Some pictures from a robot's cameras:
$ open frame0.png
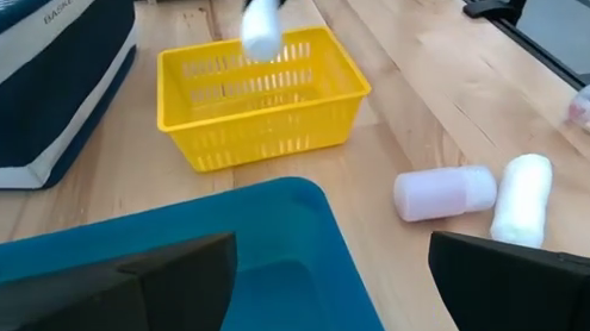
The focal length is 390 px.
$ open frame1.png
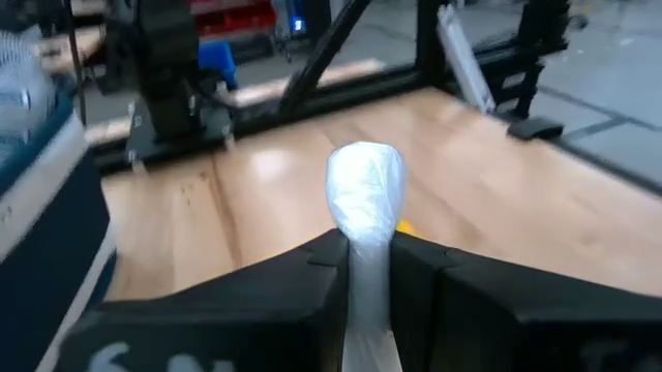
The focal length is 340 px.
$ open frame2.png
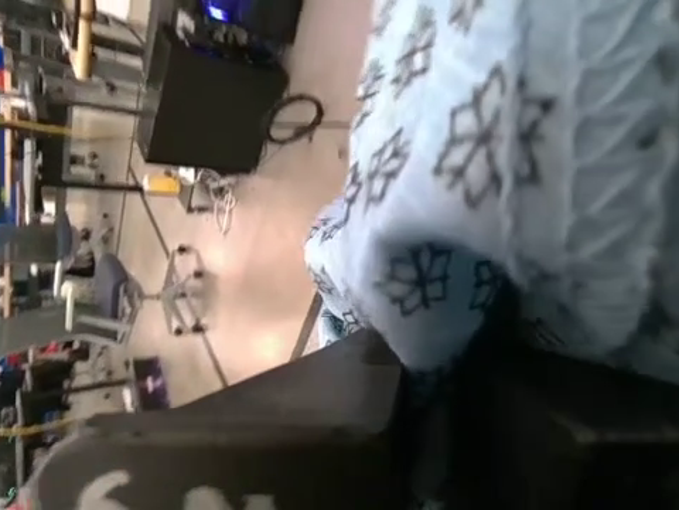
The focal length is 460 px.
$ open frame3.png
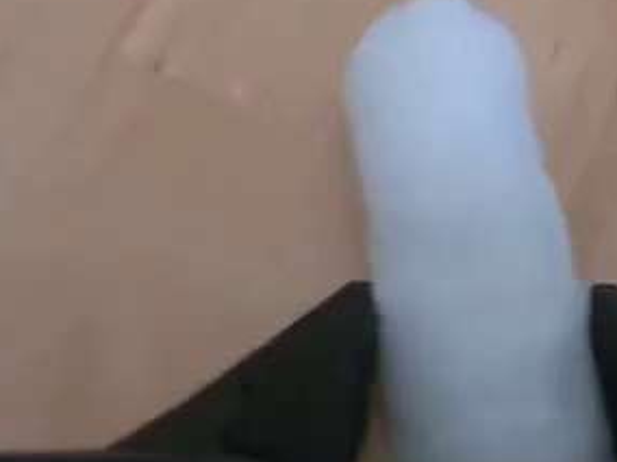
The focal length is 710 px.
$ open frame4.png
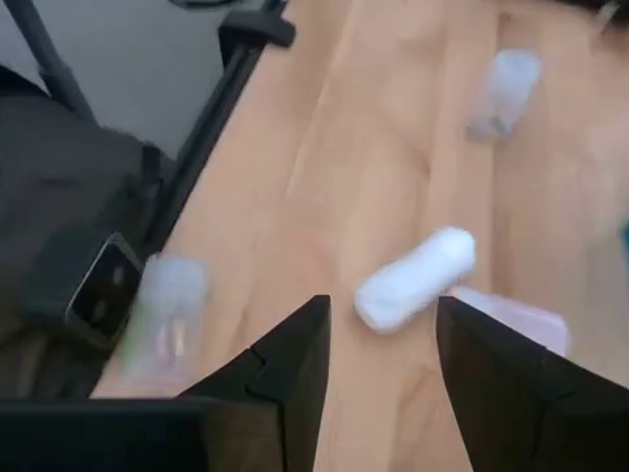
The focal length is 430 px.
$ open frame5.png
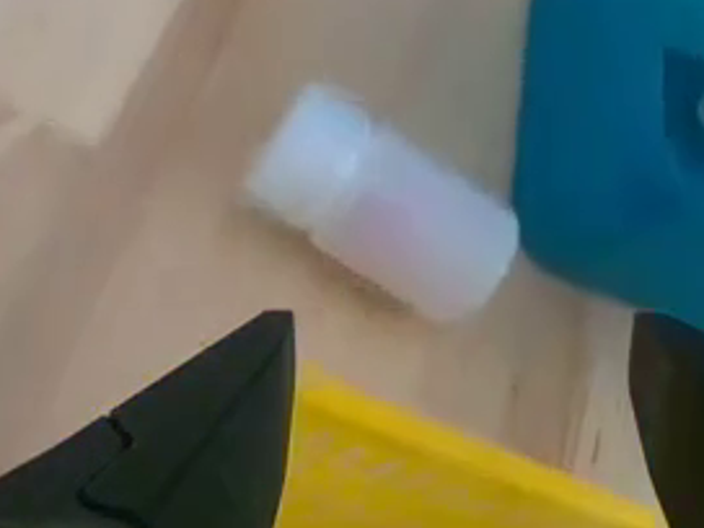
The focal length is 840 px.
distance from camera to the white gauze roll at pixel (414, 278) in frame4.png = 0.221 metres
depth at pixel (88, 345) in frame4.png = 0.199 metres
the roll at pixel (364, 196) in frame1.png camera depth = 0.099 metres
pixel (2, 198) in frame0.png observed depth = 0.305 metres
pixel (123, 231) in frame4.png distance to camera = 0.229 metres
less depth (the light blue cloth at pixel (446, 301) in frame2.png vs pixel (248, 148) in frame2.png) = The light blue cloth at pixel (446, 301) in frame2.png
